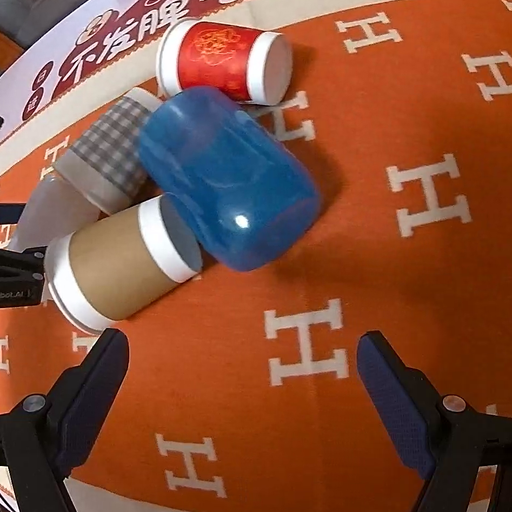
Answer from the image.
A grasp on the blue plastic cup located at 246,197 requires a jaw opening of about 66 mm.
